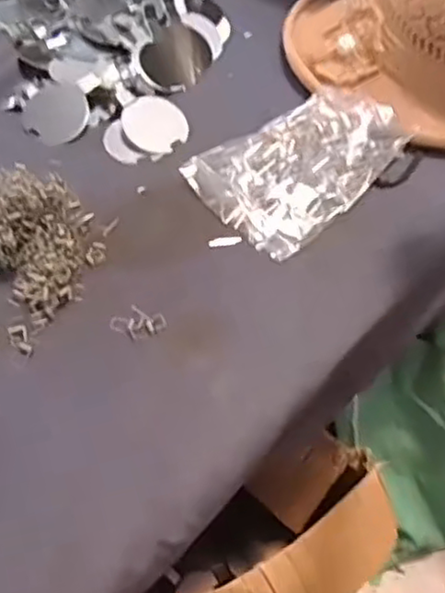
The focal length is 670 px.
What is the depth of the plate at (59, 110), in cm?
57.7
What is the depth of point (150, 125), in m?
0.560
